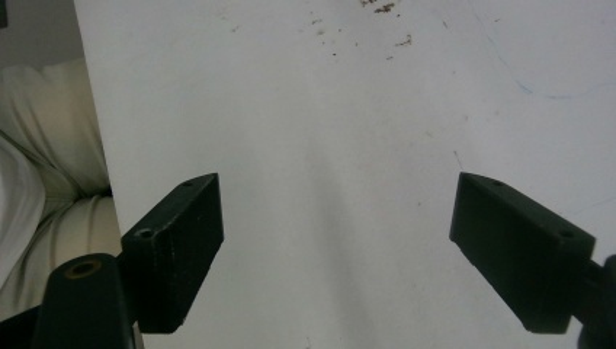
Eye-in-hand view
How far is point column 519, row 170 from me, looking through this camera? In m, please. 0.211 m
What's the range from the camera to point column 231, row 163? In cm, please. 22.5 cm
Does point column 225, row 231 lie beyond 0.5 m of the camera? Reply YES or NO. NO
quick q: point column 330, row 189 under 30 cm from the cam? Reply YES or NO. YES
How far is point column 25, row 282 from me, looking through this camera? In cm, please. 31.2 cm
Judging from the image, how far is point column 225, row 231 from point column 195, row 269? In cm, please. 13.4 cm
